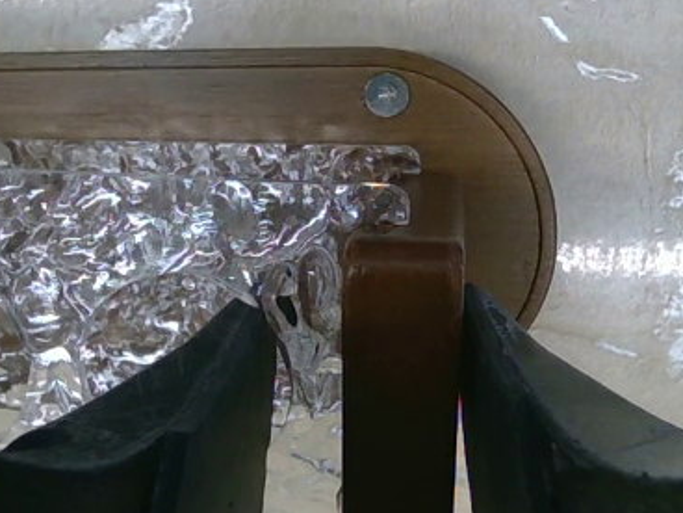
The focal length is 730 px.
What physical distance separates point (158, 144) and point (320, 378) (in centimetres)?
8.0

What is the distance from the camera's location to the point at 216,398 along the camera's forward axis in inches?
3.53

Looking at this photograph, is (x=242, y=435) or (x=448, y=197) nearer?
(x=242, y=435)

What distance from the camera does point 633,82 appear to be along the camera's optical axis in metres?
0.20

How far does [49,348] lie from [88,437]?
105 millimetres

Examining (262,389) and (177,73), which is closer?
(262,389)

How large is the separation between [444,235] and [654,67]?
114 mm

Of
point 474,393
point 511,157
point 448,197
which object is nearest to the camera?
point 474,393

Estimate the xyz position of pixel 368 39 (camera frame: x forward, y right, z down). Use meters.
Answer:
(0.207, 0.008, -0.062)

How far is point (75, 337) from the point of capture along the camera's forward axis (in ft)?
0.56

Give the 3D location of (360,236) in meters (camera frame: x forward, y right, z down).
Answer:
(0.121, 0.003, -0.003)

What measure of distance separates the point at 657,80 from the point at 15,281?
0.574 ft

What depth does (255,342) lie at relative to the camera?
0.12m

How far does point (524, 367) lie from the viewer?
9.9cm

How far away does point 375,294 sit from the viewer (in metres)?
0.12

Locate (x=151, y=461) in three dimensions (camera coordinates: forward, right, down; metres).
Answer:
(0.068, -0.017, 0.019)

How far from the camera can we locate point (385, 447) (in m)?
0.12

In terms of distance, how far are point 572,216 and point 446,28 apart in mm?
66

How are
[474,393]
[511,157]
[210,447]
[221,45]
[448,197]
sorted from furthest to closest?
[221,45] > [511,157] > [448,197] > [474,393] > [210,447]

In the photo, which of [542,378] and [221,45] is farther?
[221,45]

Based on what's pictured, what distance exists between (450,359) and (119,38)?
15.1cm

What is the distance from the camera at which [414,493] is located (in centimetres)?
12.7

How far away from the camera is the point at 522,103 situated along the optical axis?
206 millimetres
